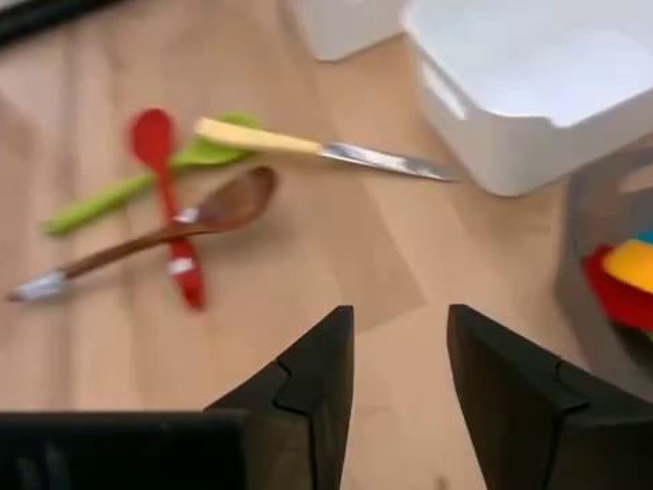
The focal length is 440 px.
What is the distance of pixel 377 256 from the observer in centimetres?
30.1

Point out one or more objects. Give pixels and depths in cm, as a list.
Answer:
- red spoon (154, 138): 39.0 cm
- wooden spoon (178, 232): 32.5 cm

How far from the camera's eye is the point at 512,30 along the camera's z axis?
1.123ft

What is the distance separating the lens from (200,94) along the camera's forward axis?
1.493 ft

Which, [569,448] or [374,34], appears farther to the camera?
[374,34]

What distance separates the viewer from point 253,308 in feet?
0.998

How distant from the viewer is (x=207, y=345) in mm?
298

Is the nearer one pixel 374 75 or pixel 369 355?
pixel 369 355

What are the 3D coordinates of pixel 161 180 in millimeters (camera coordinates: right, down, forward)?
(-133, -52, 367)

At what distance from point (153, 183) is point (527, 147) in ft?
0.972

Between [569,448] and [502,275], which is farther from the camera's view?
[502,275]

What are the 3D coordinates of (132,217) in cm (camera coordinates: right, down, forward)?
(-16.1, -2.3, 38.1)

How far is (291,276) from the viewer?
0.310m

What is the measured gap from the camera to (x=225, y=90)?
45.0 cm

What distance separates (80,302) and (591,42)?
1.500 feet

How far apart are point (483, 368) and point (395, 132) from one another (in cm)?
30.4

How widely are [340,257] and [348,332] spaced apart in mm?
219

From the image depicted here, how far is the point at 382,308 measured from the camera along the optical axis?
0.280 m
